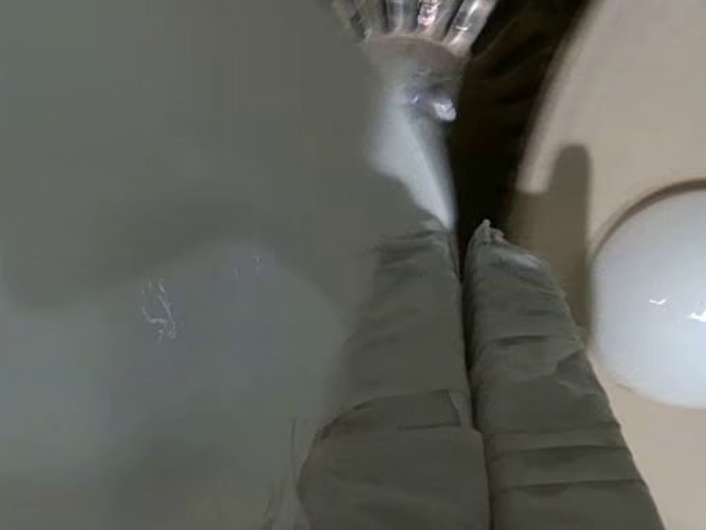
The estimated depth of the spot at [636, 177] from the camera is 7.2 inches.
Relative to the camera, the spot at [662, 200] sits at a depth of 7.2 inches.
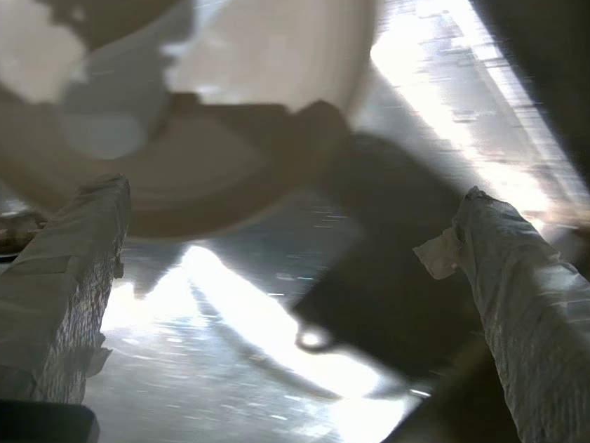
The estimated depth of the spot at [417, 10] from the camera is 9.9 inches.
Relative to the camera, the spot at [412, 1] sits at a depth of 9.9 inches.
